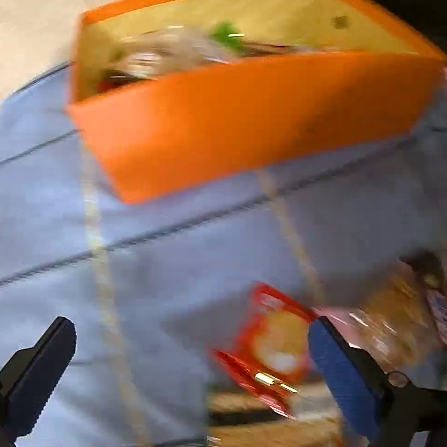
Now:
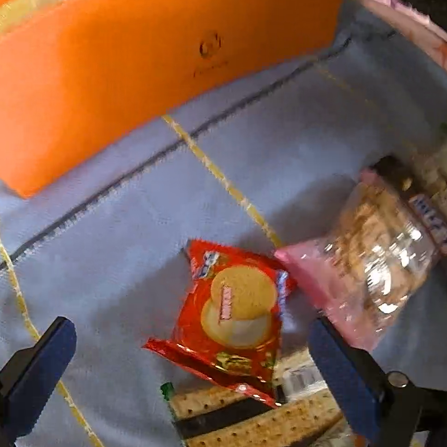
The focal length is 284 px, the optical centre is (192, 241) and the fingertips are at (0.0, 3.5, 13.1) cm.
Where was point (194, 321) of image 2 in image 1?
[246, 343]
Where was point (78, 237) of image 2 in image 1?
[166, 251]
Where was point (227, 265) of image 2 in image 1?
[278, 309]
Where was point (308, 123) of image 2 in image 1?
[373, 208]
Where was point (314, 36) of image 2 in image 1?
[396, 126]
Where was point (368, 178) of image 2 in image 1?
[402, 268]
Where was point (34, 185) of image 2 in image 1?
[137, 196]
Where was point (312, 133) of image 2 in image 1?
[373, 218]
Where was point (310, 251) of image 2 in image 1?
[341, 316]
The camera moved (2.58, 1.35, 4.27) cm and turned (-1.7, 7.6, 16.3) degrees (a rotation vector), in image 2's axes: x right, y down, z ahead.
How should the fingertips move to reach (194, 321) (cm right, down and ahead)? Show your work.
In image 1: (246, 343)
Lens distortion: too large to triangulate
Depth ≈ 13.3 cm
Right of the camera = (x - centre x) × depth / focal length = (194 - 192) × 13.3 / 284 = 0.1 cm
Down from the camera = (y - centre y) × depth / focal length = (321 - 241) × 13.3 / 284 = 3.7 cm
From the fingertips = (right, down, depth) - fingertips = (0.1, 3.7, 13.3) - (0.0, 3.5, 13.1) = (0.1, 0.2, 0.2) cm
Between the fingers? yes
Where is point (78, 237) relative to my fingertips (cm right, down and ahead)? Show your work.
In image 1: (166, 251)
Lens distortion: too large to triangulate
Depth ≈ 16.4 cm
Right of the camera ≈ -6.9 cm
Down from the camera ≈ -0.3 cm
From the fingertips = (right, down, depth) - fingertips = (-6.9, -0.3, 16.4) - (0.0, 3.5, 13.1) = (-6.9, -3.8, 3.3) cm
Between the fingers? no
